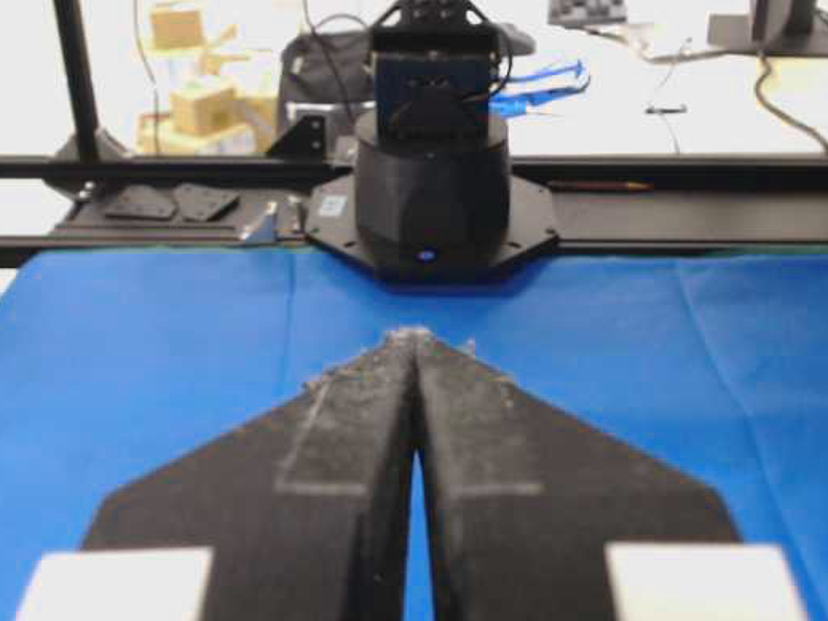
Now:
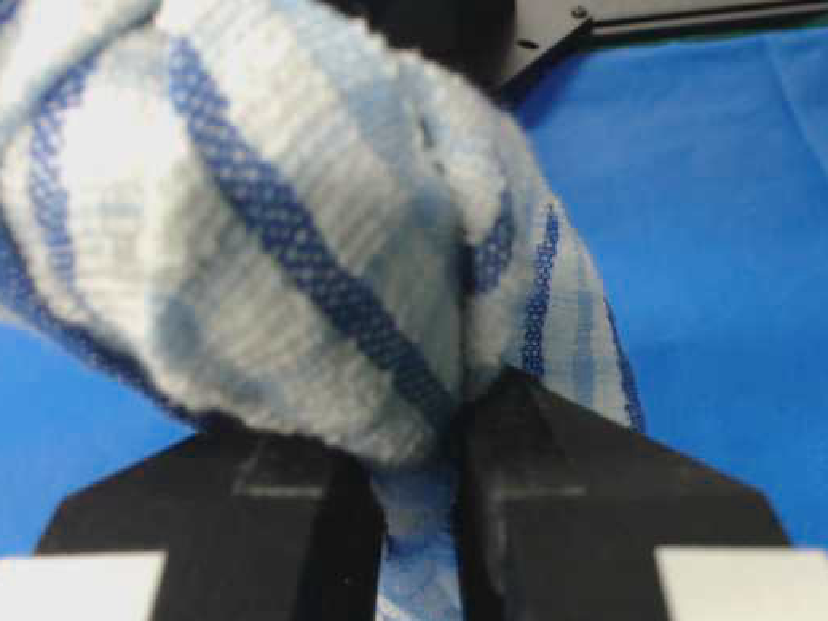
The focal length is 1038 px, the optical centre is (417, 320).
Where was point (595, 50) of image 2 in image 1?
[560, 256]
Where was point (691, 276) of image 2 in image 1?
[608, 387]
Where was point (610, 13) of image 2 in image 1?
[571, 235]
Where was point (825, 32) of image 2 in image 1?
[716, 261]
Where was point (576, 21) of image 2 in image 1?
[548, 235]
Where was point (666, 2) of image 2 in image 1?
[611, 235]
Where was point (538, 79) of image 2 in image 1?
[518, 268]
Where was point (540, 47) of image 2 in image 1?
[522, 247]
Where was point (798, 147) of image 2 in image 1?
[689, 324]
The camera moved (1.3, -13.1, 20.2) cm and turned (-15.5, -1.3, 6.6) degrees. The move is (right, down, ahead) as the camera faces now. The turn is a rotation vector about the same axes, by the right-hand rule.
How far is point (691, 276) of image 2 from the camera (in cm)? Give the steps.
In image 1: (608, 387)
Lens distortion: small
Without the rotation = (608, 387) rotated by (15.5, 1.3, -6.6) degrees = (627, 79)
Shift in y = 79 - 276 = -197 px
Pixels from centre = 79 - 320 = -241 px
Depth = (focal length * move down - pixels from centre * move ahead) / shift = (1038 * (-13.1) - (-241) * 20.2) / (-197) = (-13597.8 - (-4868.2)) / (-197) = -8729.6 / (-197) = 44.3 cm
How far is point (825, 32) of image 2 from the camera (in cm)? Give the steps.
In image 1: (716, 261)
Lens distortion: small
Without the rotation = (716, 261) rotated by (15.5, 1.3, -6.6) degrees = (734, -72)
Shift in y = -72 - 32 = -104 px
Pixels from centre = -72 - 320 = -392 px
Depth = (focal length * move down - pixels from centre * move ahead) / shift = (1038 * (-13.1) - (-392) * 20.2) / (-104) = (-13597.8 - (-7918.4)) / (-104) = -5679.4 / (-104) = 54.6 cm
